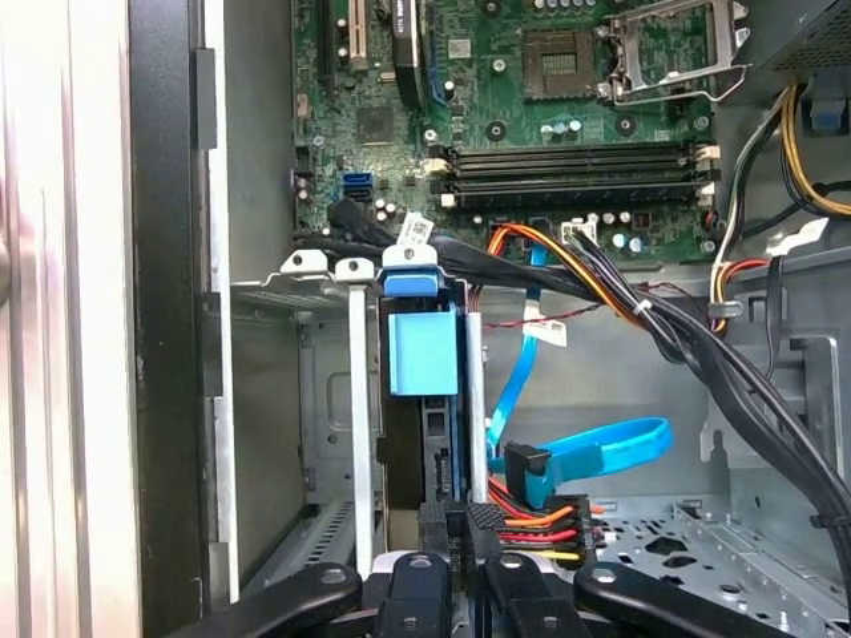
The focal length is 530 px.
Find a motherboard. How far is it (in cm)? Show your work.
Position in the image: (468, 113)
Edge pixels: (295, 134), (713, 134)
Size in pixels = 713 - 295 = 418 px
True size ≈ 24.3 cm
Distance = focal length · true size / size in pixels = 530 · 24.3 / 418 = 30.8 cm
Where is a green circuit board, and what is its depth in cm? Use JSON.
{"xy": [353, 126], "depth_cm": 31.2}
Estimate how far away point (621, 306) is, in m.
0.25
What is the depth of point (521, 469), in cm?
18.5
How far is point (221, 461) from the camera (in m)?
0.16
